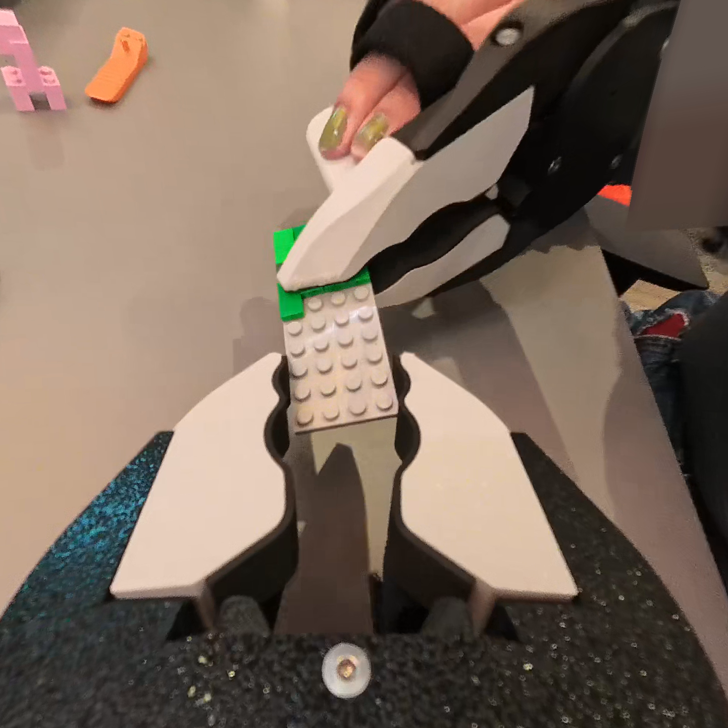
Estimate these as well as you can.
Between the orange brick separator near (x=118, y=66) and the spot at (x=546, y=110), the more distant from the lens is the orange brick separator near (x=118, y=66).
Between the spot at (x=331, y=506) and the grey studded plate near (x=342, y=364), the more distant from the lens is the spot at (x=331, y=506).
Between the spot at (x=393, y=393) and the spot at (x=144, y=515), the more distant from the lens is the spot at (x=393, y=393).
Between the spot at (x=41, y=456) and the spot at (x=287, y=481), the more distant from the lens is the spot at (x=41, y=456).
